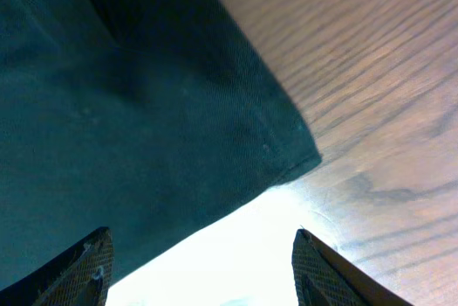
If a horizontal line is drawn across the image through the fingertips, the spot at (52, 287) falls below it.
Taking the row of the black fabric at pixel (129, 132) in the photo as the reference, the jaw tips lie below it.
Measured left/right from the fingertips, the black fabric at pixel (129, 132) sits 3.9 centimetres to the left.
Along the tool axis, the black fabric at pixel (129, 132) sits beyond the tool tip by 6.7 centimetres.
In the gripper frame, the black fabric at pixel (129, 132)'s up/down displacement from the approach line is 1.6 centimetres up.
